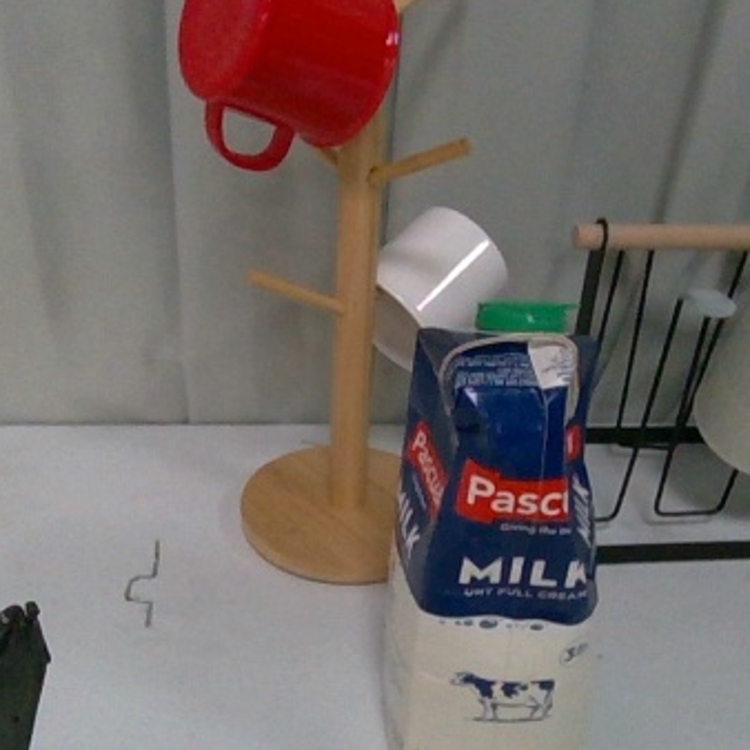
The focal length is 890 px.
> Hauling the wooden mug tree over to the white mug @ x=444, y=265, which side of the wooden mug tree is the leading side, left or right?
right
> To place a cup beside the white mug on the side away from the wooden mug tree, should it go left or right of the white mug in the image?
right
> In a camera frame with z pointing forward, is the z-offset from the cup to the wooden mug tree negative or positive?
positive
